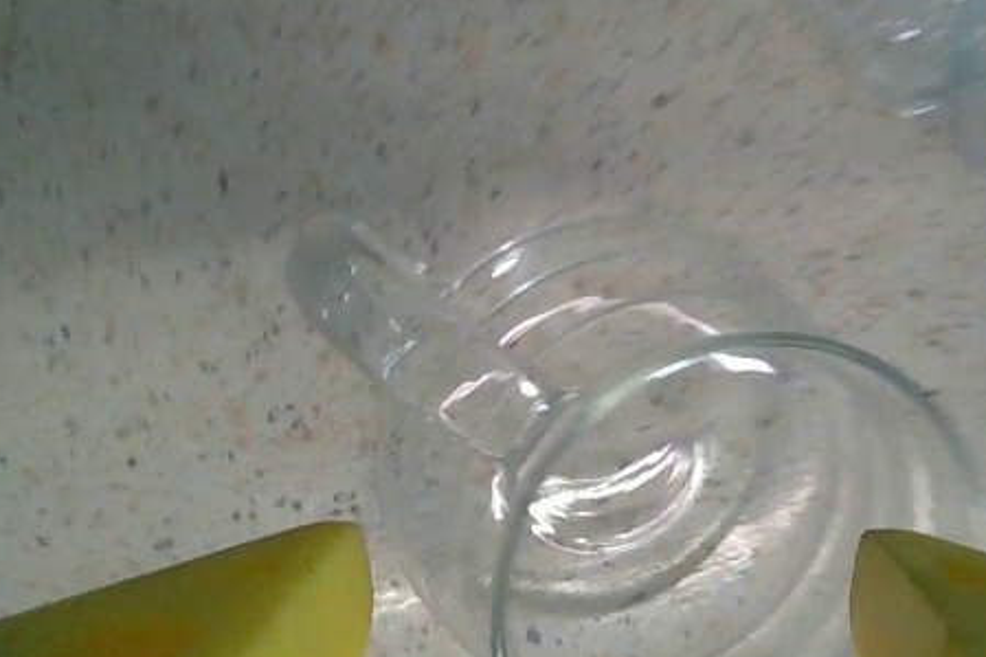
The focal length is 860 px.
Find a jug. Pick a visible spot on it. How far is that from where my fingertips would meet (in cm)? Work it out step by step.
Where the fingertips would meet: pixel (608, 574), depth ≈ 9.3 cm
Jug: pixel (633, 475), depth ≈ 21.6 cm
Forward = object depth − fingertip depth = 21.6 − 9.3 = 12.3 cm
Right of the fingertips ≈ 0.8 cm
Down from the fingertips ≈ 2.0 cm
Straight-line distance = √(forward² + right² + down²) = √(12.3² + 0.8² + 2.0²) = 12.5 cm
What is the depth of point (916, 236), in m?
0.232
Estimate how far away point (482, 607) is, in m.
0.209
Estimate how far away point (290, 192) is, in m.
0.193
